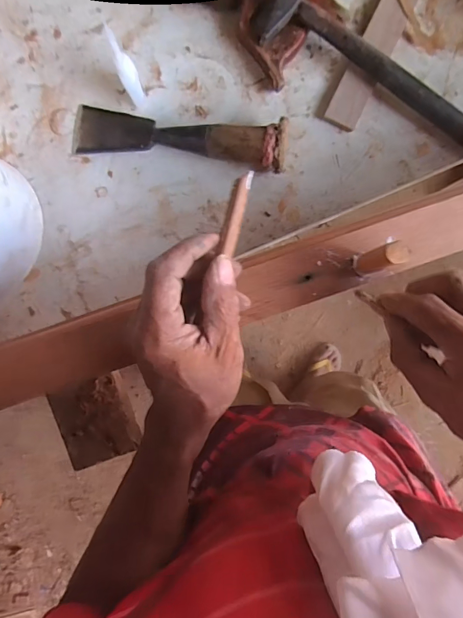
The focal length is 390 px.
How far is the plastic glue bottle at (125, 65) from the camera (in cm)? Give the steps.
Endpoints: (105, 23), (140, 109)
True size ≈ 9.4 cm
Apparent size = √((140 - 105)² + (109 - 23)²) = 93 px
Depth = focal length · true size / apparent size = 390 · 9.4 / 93 = 39.4 cm
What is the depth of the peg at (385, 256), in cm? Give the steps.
Endpoints: (352, 267), (408, 248)
True size ≈ 4.3 cm
Apparent size = √((408 - 352)² + (267 - 248)²) = 59 px
Depth = focal length · true size / apparent size = 390 · 4.3 / 59 = 28.4 cm
